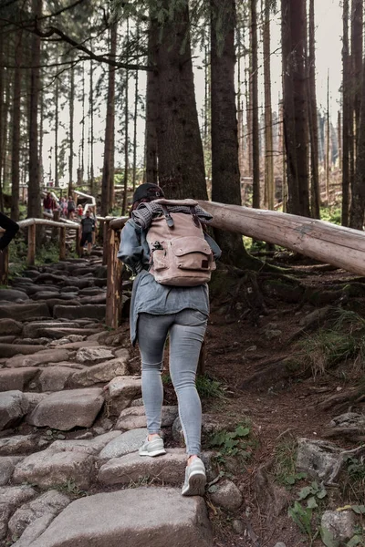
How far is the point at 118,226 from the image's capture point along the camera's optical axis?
20.9ft

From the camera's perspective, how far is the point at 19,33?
14.0 meters

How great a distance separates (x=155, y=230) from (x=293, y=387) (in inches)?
76.2

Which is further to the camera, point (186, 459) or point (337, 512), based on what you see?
point (186, 459)

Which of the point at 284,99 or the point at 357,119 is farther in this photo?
the point at 357,119

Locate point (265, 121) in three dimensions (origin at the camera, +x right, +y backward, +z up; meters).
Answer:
(3.00, -18.48, 5.45)

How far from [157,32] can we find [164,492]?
616 cm

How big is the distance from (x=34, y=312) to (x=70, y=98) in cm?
3172

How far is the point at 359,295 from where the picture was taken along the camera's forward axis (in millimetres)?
5348

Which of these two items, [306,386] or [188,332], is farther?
[306,386]

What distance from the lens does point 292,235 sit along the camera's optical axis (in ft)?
10.2

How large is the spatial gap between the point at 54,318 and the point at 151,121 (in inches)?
290

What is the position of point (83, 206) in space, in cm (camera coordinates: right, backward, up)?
(-563, -2927, 381)

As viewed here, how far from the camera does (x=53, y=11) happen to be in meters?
15.0

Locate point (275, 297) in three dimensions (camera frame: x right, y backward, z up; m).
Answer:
(1.10, -6.14, -0.29)

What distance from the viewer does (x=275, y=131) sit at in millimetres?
60438

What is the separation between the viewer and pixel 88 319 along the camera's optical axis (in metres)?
7.14

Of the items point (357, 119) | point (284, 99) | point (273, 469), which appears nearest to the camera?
point (273, 469)

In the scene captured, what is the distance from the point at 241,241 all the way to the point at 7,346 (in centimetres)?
335

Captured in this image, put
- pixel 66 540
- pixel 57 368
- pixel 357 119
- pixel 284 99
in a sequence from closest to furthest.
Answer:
pixel 66 540 → pixel 57 368 → pixel 284 99 → pixel 357 119

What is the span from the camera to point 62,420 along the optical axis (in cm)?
390

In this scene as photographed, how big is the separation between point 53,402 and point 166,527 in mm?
1870

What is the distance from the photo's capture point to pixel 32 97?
1568 centimetres
